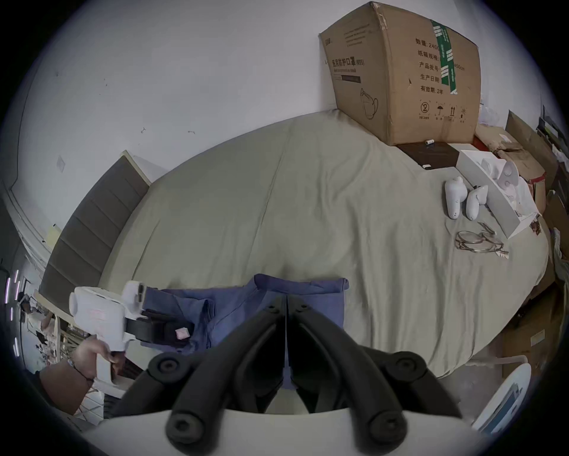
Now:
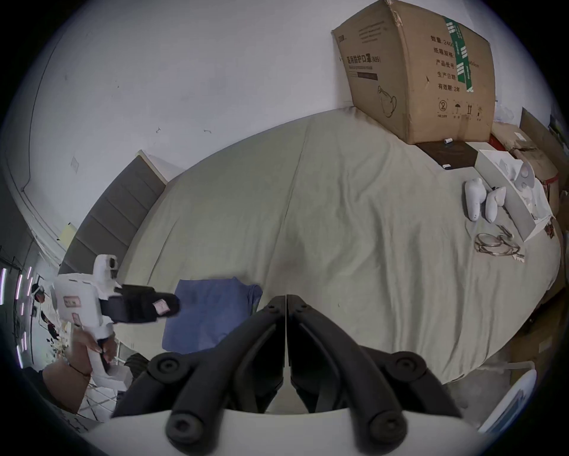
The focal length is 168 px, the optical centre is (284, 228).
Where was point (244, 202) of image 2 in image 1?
[224, 202]
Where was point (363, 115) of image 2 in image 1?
[346, 117]
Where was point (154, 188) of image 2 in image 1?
[138, 190]
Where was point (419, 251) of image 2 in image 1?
[396, 249]
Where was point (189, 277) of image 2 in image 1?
[170, 277]
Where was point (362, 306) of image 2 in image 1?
[339, 304]
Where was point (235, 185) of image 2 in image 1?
[216, 186]
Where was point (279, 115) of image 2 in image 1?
[263, 117]
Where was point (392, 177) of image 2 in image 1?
[371, 177]
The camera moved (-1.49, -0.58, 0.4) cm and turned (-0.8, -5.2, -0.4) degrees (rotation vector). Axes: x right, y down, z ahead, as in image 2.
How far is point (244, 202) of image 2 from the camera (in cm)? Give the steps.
Match in image 1: (224, 202)
Lens distortion: small
Without the rotation = (224, 202) rotated by (0.8, 5.2, 0.4) degrees = (241, 200)
Shift in x = 241 - 244 = -3 px, too small to triangulate
Depth ≈ 49.1 cm
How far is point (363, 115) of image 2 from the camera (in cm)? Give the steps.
Match in image 1: (346, 117)
Lens distortion: too large to triangulate
Depth ≈ 64.4 cm
